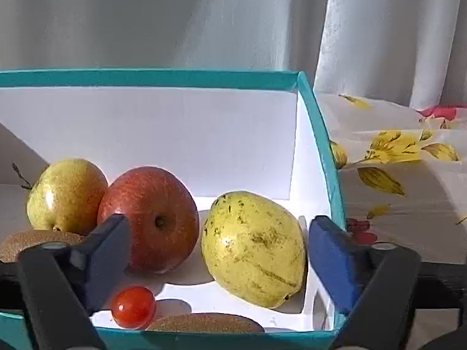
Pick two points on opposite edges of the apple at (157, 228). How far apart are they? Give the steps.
True span ≈ 6.7 cm
Endpoints: (121, 175), (181, 262)
Apparent span = √((181 − 121)² + (262 − 175)²) = 106 px
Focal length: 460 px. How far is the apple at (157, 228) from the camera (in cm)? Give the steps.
Depth = focal length × true span / apparent span = 460 × 6.7 / 106 = 29.1 cm
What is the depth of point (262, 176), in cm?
34.8
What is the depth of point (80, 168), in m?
0.303
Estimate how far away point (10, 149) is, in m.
0.359
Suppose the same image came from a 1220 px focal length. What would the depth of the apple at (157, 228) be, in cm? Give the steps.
Depth = focal length × true span / apparent span = 1220 × 6.7 / 106 = 77.1 cm
